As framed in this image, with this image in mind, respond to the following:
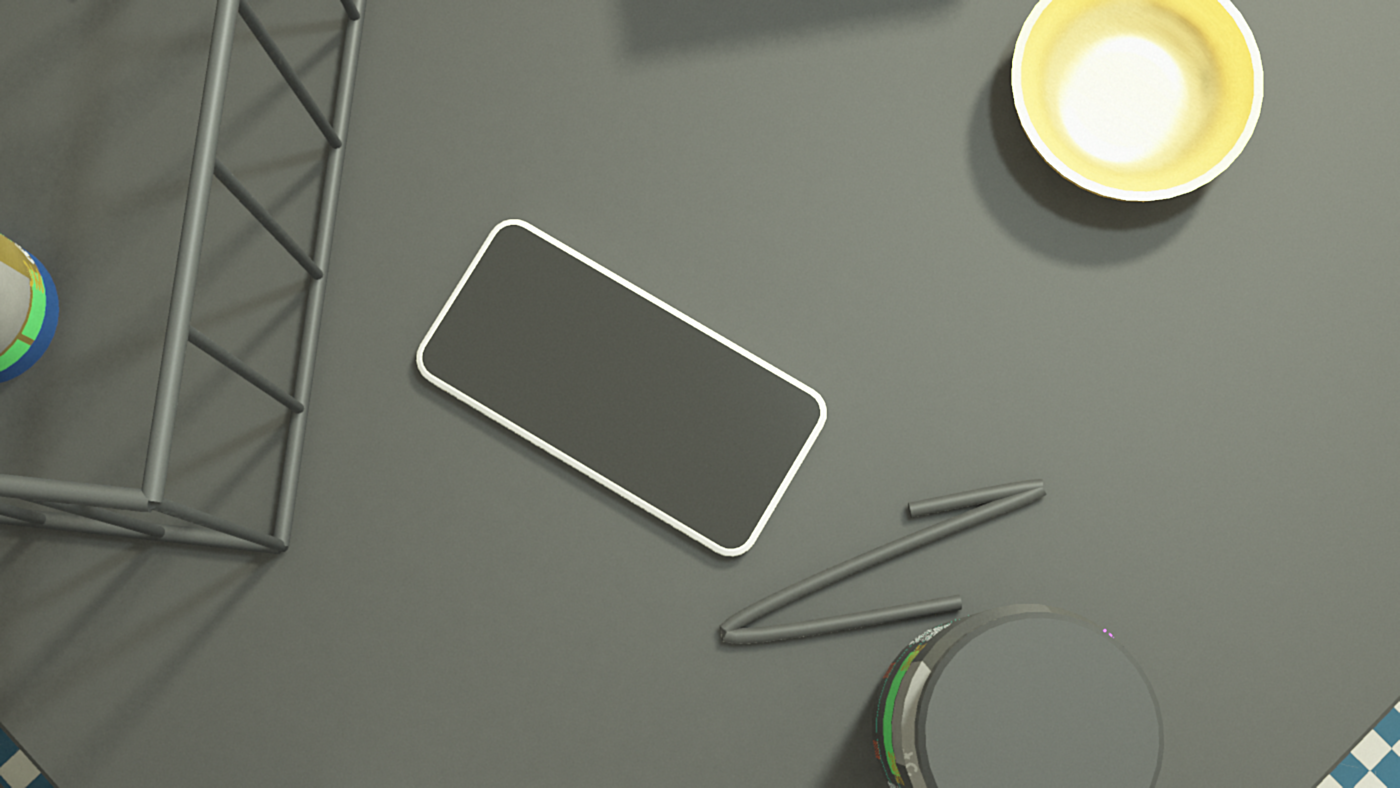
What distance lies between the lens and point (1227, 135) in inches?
28.24

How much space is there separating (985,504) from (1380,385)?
15.9 centimetres

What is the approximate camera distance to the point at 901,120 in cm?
73.7

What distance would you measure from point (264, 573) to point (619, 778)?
0.505 feet

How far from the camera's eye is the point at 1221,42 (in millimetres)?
724

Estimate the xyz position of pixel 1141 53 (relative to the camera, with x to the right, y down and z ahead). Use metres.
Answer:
(0.172, -0.133, 0.736)

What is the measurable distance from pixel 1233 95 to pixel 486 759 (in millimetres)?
378

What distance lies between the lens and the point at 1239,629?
706mm

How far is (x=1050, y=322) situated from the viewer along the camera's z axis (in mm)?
724

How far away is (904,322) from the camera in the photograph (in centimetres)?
72.4

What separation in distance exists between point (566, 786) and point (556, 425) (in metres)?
0.134

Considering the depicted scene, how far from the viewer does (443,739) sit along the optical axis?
70.1 centimetres

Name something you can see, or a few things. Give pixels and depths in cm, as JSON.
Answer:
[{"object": "phone", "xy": [622, 387], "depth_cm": 71.3}]

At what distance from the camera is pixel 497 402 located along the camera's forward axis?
712mm

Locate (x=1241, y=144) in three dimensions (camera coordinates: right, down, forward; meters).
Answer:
(0.202, -0.093, 0.705)
